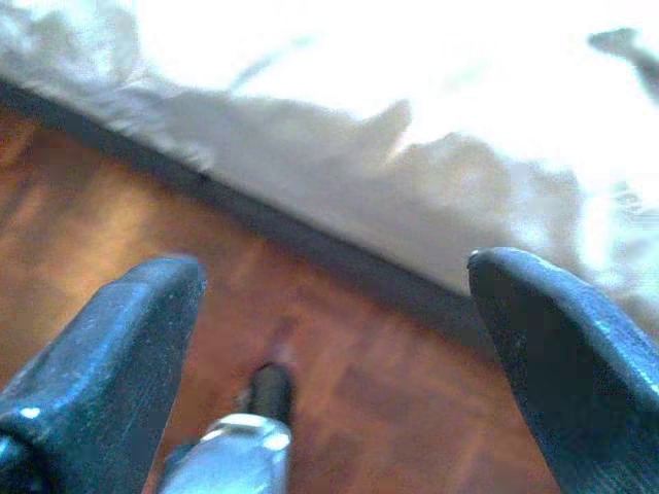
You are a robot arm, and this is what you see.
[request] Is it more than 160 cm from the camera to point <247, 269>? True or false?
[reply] False
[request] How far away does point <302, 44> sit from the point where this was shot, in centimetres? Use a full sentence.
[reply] In this image, the depth of point <302, 44> is roughly 27.5 cm.
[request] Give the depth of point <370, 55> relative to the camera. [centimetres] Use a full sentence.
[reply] From the viewpoint of this photo, point <370, 55> is 26.8 cm away.
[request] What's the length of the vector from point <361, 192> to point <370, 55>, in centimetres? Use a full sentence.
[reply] The distance from point <361, 192> to point <370, 55> is 11.7 cm.
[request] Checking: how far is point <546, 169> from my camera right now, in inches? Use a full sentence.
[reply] Point <546, 169> appears at a camera distance of 10.7 in.
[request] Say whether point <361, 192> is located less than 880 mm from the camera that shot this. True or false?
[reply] True
